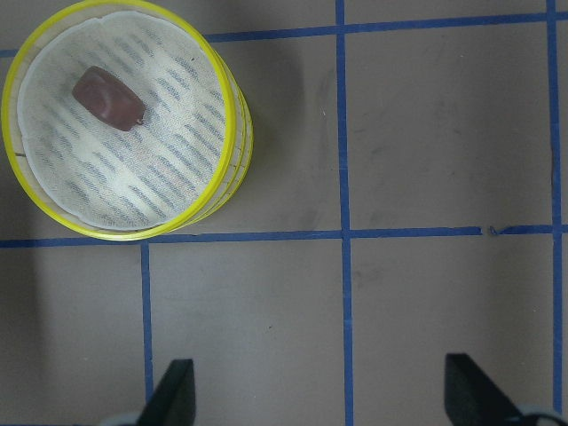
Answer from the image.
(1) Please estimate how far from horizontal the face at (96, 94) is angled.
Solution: about 19 deg
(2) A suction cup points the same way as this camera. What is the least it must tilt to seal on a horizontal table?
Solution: about 6 deg
